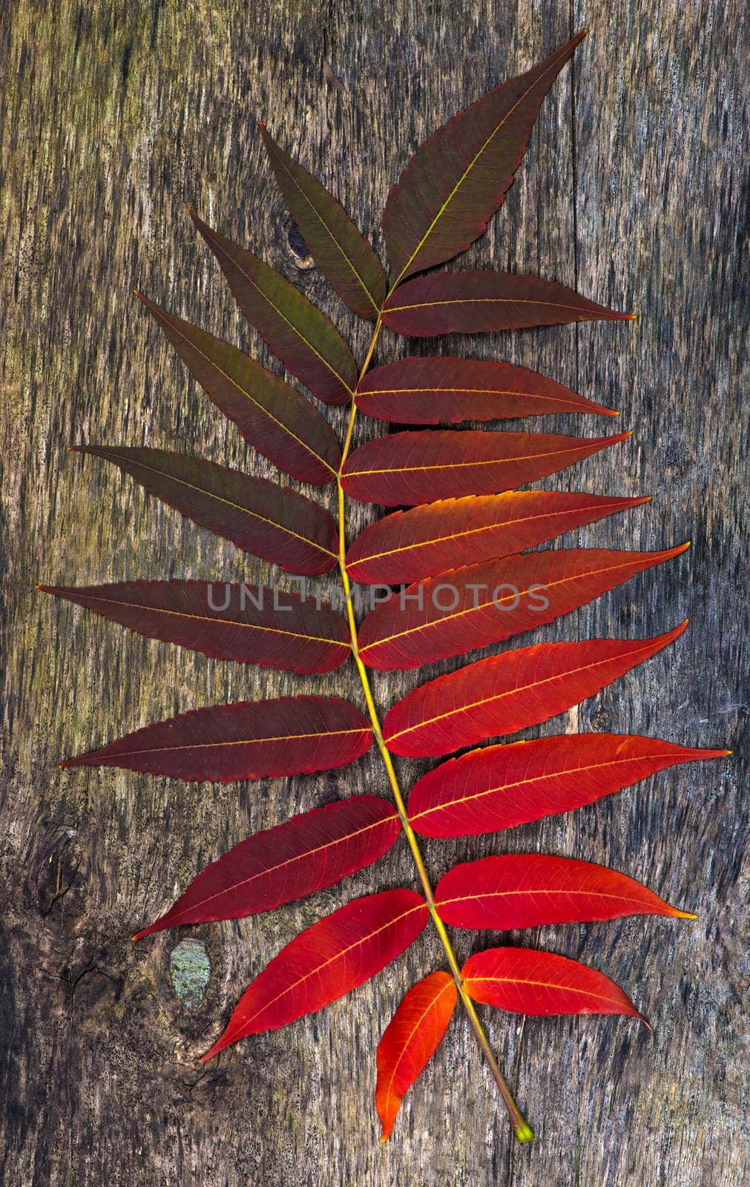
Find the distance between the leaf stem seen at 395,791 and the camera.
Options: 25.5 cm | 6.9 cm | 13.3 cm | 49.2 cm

25.5 cm

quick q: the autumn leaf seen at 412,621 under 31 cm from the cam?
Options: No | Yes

Yes

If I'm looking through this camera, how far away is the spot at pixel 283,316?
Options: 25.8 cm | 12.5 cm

25.8 cm

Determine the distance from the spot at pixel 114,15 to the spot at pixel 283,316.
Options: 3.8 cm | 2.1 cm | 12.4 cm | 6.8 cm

12.4 cm

